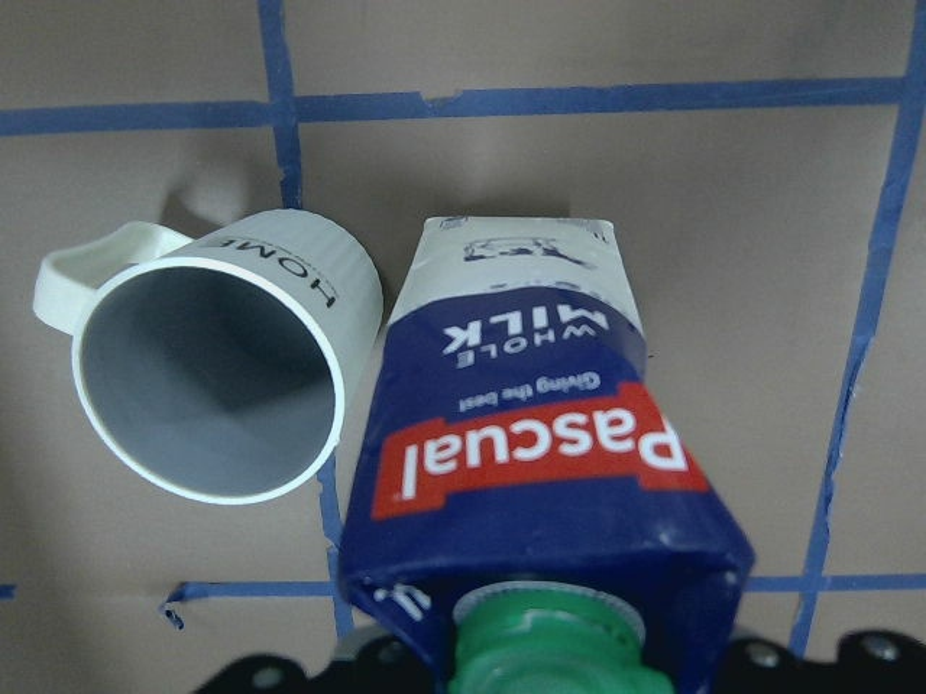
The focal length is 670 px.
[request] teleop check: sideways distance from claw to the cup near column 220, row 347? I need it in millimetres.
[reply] Left by 117 millimetres.
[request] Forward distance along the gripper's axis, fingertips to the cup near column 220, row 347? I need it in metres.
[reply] 0.131 metres.
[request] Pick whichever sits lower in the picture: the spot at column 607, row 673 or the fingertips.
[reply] The spot at column 607, row 673.
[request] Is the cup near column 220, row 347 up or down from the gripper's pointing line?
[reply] Up.
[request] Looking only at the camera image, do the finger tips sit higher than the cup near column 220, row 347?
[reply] No.
